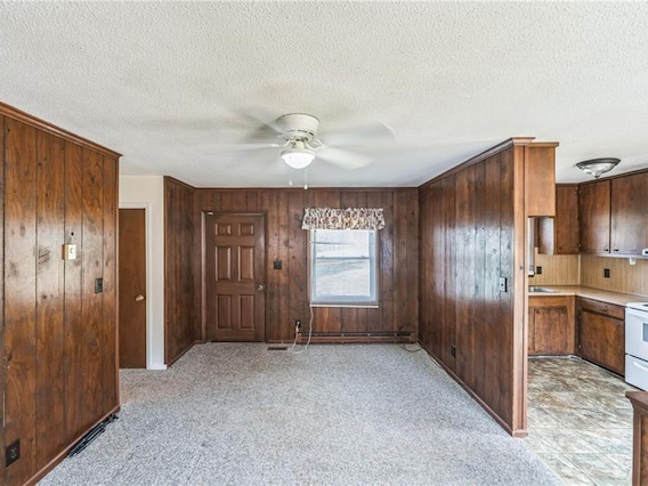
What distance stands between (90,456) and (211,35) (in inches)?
113

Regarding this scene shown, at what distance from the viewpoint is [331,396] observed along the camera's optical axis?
3252 mm

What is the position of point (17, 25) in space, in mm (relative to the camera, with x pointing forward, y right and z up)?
(1139, -1109, 787)

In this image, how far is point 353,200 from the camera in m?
4.96

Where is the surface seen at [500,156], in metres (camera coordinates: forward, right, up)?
(2.76, 1.48, 0.72)

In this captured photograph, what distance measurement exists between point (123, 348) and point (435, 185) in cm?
446

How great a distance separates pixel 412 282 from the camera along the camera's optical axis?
16.5ft

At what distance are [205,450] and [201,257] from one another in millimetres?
2995

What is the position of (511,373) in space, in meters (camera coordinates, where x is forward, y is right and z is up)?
(2.62, 1.49, -1.04)

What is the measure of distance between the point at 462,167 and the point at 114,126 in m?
3.14

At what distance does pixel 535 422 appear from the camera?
2.84m

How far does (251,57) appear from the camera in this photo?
1.36 metres

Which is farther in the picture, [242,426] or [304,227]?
[304,227]

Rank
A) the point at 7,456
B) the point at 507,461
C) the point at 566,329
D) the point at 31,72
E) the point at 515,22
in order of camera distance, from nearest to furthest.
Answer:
the point at 515,22, the point at 31,72, the point at 7,456, the point at 507,461, the point at 566,329

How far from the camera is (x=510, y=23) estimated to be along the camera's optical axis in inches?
46.6

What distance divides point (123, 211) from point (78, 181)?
1560 millimetres

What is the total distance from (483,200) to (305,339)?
3.20 metres

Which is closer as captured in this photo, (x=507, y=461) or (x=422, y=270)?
(x=507, y=461)

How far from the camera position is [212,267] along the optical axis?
4920 millimetres

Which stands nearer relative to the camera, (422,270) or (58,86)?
(58,86)

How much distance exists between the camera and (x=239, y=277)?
16.2 ft

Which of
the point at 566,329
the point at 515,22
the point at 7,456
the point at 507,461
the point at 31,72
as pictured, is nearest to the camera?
the point at 515,22

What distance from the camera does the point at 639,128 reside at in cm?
234
